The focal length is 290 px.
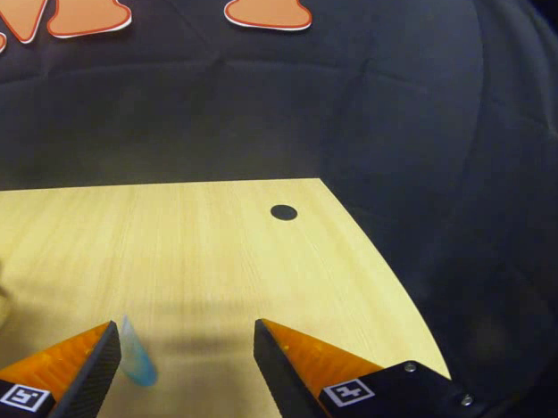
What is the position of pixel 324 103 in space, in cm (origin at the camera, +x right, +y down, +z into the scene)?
(10.9, -24.1, 56.4)

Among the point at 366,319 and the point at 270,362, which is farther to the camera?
the point at 366,319

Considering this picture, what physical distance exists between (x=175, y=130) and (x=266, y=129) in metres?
0.18

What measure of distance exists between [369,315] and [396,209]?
1.408 ft

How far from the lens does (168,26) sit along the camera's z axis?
0.36 meters

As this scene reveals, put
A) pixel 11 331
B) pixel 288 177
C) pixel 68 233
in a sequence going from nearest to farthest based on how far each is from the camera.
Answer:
pixel 11 331 < pixel 68 233 < pixel 288 177

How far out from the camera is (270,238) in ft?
1.57

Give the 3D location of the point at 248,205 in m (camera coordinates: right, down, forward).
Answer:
(-0.058, -0.008, 0.555)

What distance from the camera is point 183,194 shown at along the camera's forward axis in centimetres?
56.0

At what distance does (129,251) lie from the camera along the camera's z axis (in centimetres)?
40.0

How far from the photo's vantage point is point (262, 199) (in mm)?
581

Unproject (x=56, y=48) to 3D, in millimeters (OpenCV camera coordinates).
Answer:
(-345, -322, 305)

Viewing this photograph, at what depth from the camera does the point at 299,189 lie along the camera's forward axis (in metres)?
0.63

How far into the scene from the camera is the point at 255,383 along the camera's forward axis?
0.859ft

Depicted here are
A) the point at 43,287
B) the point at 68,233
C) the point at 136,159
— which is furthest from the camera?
the point at 136,159

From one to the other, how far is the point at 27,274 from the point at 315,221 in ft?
1.67

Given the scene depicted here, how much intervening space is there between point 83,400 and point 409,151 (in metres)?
0.74

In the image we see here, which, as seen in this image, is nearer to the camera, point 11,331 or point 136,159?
point 11,331

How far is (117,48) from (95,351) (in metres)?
0.50

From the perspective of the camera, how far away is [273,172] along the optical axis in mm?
657

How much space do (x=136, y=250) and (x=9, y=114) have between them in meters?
0.42

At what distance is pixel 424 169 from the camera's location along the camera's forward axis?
0.64 meters

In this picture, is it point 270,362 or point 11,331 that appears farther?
point 11,331
